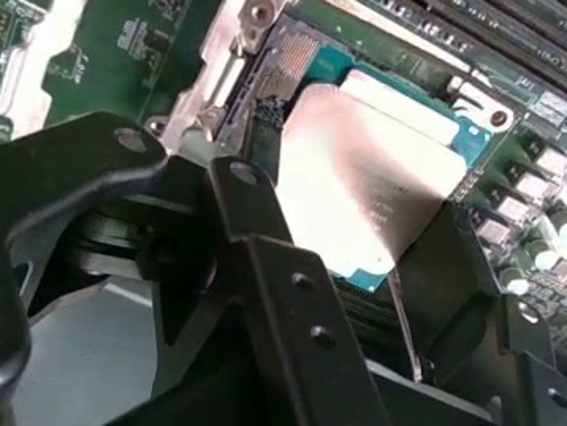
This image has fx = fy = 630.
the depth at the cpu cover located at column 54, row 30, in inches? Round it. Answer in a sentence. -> The camera is separated from the cpu cover located at column 54, row 30 by 5 inches.
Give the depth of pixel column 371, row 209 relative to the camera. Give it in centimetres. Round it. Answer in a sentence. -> The distance between the lens and pixel column 371, row 209 is 15 centimetres.
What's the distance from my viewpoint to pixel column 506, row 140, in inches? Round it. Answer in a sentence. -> The depth of pixel column 506, row 140 is 8 inches.
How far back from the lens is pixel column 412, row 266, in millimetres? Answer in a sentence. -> Pixel column 412, row 266 has a depth from the camera of 153 millimetres.
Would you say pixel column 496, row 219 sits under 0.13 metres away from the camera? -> No
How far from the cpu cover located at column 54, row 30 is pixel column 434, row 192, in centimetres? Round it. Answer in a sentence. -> The straight-line distance between pixel column 434, row 192 and the cpu cover located at column 54, row 30 is 9 centimetres.
